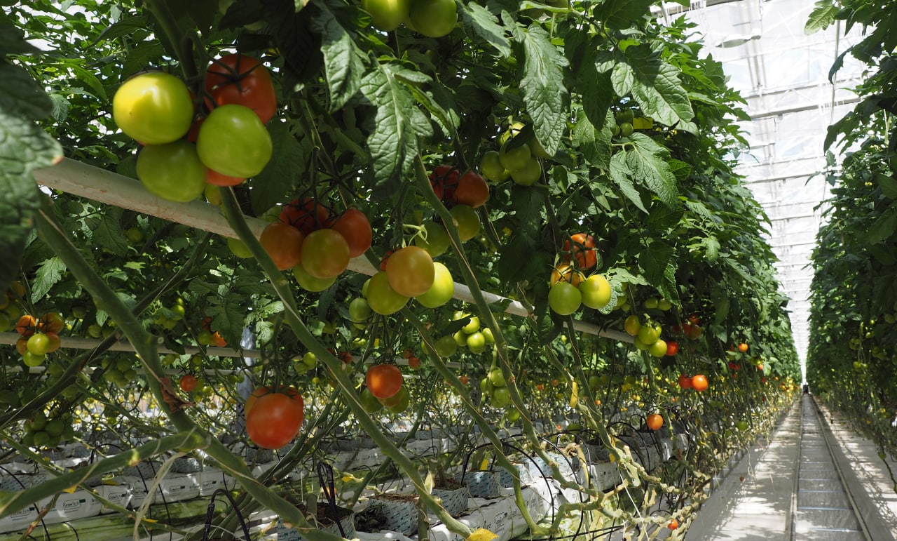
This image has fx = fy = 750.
The tomato at [153, 108] measures 7.0 cm across.
Of the pair the tomato cluster at [200, 131] and the green leaf at [543, 85], the one farther out is the green leaf.
The distance between the camera and the red tomato at [242, 85] comes out to 71.1 cm.
The actual length of the red tomato at [242, 85] is close to 7.4 cm.
The distance separating the green leaf at [543, 85] and the tomato at [153, 108] is roughly 44.8 cm.
The tomato cluster at [200, 131] is roughly 12.6 cm across.
To grasp the green leaf at [543, 85], the gripper must open about 5.1 cm.
